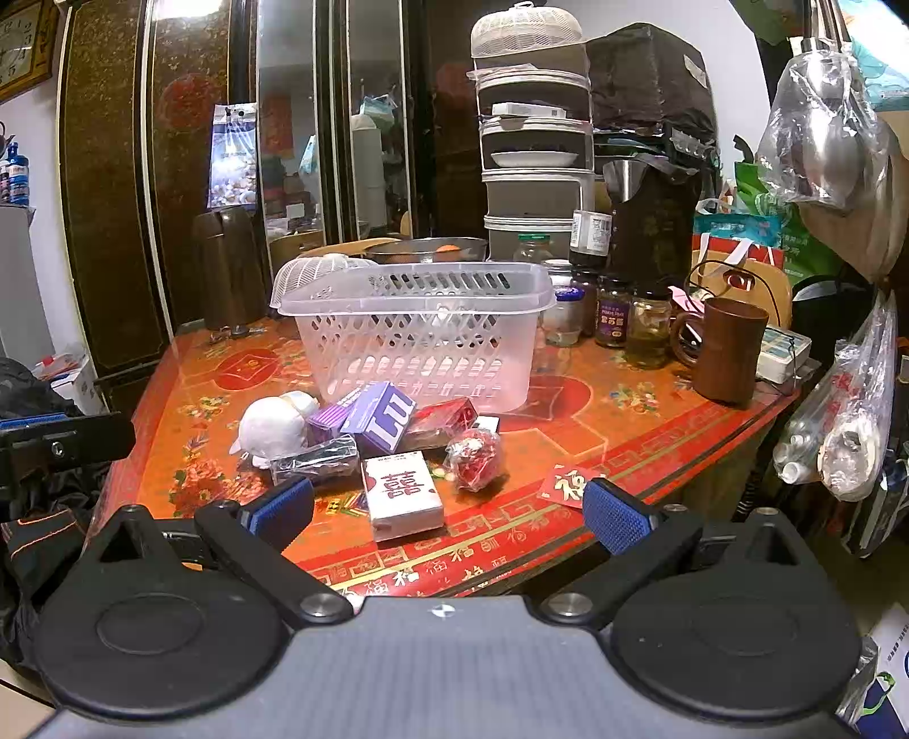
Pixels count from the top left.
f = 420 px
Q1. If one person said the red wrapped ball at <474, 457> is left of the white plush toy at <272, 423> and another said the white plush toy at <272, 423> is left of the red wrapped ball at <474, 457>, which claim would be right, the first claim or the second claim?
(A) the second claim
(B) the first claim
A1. A

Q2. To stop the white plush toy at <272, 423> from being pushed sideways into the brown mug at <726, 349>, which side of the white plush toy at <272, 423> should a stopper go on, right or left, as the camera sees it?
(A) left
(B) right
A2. B

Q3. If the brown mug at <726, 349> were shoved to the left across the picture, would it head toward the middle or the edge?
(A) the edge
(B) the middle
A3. B

